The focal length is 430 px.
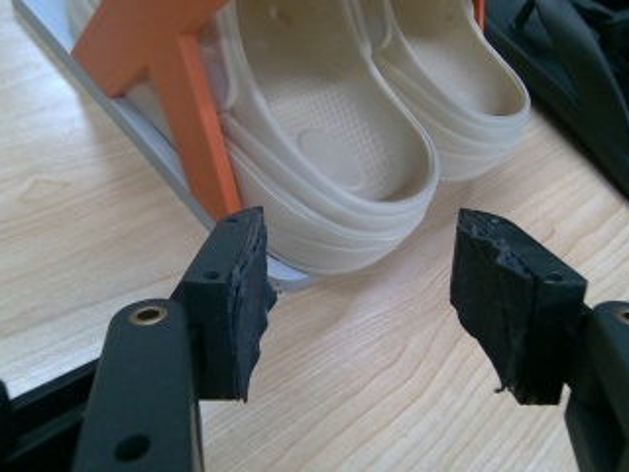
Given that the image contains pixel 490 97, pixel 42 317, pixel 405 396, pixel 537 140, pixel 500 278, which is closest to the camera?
pixel 500 278

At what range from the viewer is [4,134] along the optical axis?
8.11 inches

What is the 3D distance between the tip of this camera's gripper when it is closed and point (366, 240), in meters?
0.067

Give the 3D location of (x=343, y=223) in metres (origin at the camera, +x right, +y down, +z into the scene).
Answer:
(0.011, -0.005, 0.172)

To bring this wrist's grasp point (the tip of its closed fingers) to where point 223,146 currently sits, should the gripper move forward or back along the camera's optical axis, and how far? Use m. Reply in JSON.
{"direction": "forward", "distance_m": 0.064}

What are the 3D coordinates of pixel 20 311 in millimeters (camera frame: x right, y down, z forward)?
(-115, 30, 167)

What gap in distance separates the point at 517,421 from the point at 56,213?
0.787 feet

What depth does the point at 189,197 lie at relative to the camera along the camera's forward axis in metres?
0.210

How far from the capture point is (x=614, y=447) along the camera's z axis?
6.3 cm

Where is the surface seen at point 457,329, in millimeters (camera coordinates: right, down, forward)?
(75, 49, 225)

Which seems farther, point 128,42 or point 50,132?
point 50,132

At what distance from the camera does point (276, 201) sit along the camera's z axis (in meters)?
0.176

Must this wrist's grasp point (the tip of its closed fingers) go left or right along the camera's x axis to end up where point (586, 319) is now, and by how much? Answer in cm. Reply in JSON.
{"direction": "right", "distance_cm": 3.6}

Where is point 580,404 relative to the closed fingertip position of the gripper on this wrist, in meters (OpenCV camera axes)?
(0.034, 0.026, -0.041)

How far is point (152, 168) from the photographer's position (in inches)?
8.70

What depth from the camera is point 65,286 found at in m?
0.177

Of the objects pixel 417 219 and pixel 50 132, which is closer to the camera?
pixel 417 219

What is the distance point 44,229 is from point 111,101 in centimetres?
7.7

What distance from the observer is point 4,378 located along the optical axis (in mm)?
154

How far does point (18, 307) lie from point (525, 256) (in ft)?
0.593

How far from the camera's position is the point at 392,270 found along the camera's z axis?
23.3 cm

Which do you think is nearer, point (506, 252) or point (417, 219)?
point (506, 252)

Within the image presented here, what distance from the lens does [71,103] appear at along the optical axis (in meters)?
0.228

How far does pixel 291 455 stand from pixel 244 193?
10.9 cm

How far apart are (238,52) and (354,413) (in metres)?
0.159

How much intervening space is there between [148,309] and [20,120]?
0.643ft

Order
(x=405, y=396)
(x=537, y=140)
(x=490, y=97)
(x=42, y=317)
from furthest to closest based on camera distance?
(x=537, y=140) → (x=490, y=97) → (x=405, y=396) → (x=42, y=317)
